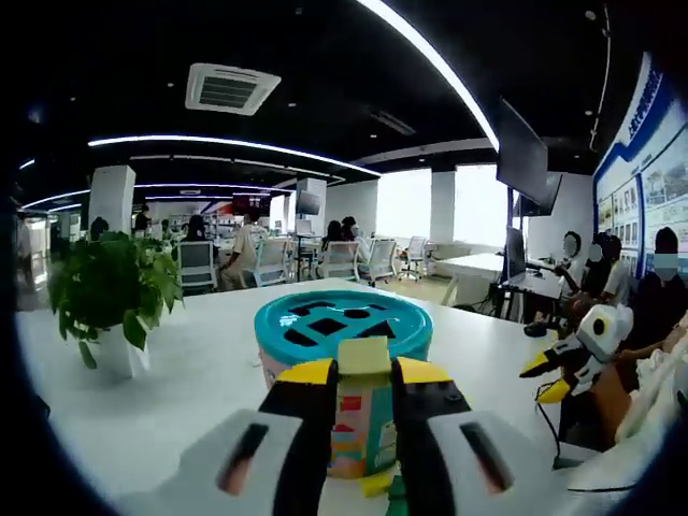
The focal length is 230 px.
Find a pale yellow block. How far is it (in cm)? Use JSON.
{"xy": [364, 355], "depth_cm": 12.1}
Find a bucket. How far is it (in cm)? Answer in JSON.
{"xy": [355, 429], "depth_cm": 17.0}
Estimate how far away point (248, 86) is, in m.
1.563
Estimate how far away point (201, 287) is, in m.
2.180
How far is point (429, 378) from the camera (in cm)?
8.4
